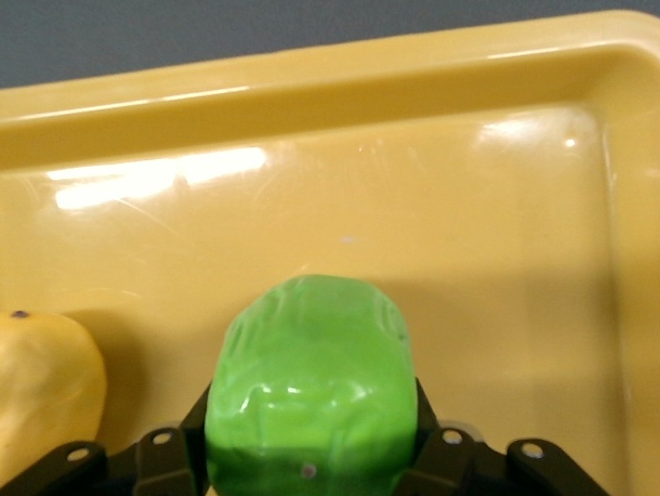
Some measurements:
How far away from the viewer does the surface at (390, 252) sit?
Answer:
about 18.6 centimetres
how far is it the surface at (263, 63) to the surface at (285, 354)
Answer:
about 11.7 centimetres
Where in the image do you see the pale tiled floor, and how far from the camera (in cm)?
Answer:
pale tiled floor not visible
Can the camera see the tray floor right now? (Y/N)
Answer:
Y
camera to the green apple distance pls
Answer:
about 10.4 centimetres
